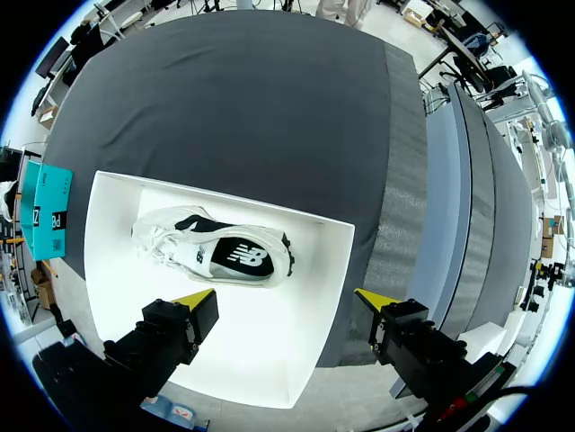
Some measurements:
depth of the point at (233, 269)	28.2 centimetres
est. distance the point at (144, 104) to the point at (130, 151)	13.1 centimetres
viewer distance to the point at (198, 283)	31.7 centimetres
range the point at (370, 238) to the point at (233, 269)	25.7 centimetres
